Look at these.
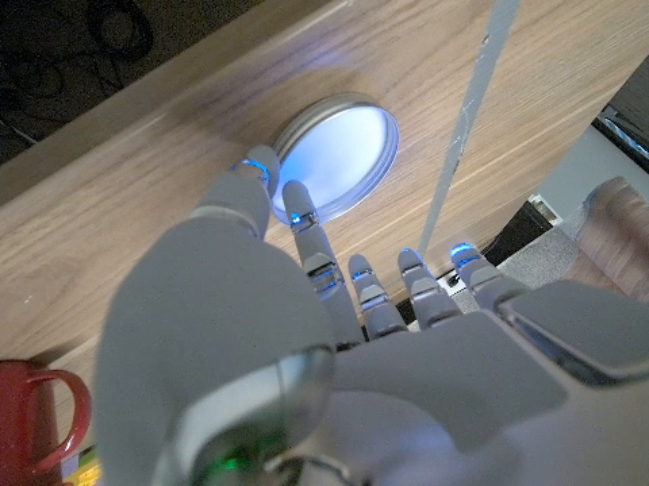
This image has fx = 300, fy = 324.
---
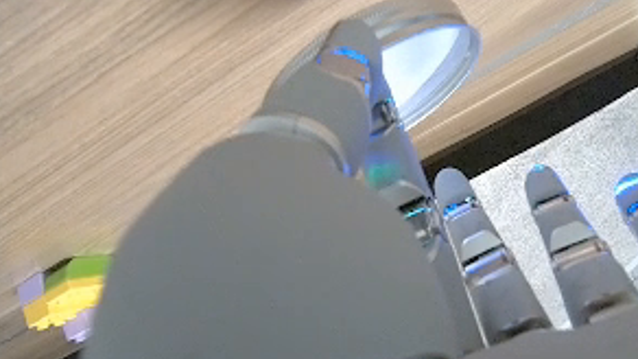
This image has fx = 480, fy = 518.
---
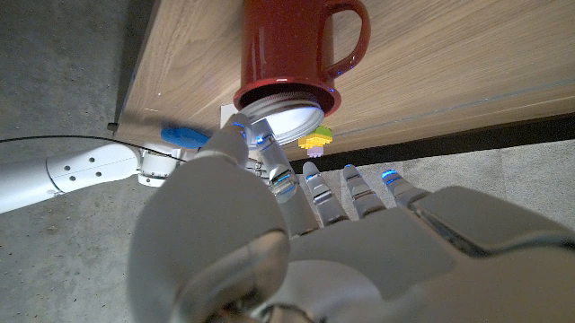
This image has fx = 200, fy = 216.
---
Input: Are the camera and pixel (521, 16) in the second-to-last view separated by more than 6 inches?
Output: yep
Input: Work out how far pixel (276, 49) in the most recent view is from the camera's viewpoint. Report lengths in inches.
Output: 5.3
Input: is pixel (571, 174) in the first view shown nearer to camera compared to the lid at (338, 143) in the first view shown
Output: nope
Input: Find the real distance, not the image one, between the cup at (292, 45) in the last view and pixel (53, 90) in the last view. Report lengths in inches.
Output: 36.9
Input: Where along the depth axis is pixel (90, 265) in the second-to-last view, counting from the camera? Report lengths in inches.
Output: 19.6
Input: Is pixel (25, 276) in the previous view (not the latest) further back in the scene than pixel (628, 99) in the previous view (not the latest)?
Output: nope
